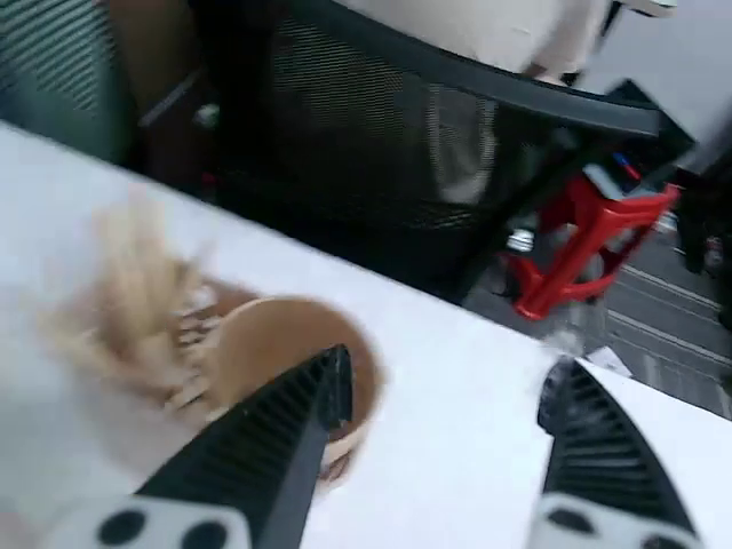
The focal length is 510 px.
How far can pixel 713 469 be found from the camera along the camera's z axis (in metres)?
0.456

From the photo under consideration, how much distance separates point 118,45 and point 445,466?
1202 mm

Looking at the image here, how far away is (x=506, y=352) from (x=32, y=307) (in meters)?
0.391

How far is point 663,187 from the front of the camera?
4.148 feet

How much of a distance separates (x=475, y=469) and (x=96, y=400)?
0.282 metres

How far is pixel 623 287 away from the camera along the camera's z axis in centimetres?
175.2

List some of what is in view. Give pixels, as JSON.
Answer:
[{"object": "red stool", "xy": [578, 245]}, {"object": "black mesh chair", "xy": [389, 127]}, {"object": "cups", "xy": [287, 358]}]

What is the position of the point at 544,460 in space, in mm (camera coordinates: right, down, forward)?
(136, 150, 420)

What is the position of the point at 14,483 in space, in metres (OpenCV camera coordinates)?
(-0.228, 0.131, 0.322)

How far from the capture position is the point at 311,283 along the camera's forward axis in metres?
0.466

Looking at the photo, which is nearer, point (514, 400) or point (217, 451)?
point (217, 451)

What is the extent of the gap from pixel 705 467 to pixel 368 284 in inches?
13.37

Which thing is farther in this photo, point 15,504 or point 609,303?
point 609,303

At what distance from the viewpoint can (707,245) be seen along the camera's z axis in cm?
197.2

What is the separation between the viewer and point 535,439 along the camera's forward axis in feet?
1.405

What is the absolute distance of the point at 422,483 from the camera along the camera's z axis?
15.13 inches

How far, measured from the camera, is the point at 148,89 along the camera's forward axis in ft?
4.364

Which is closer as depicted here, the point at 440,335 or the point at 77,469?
the point at 77,469
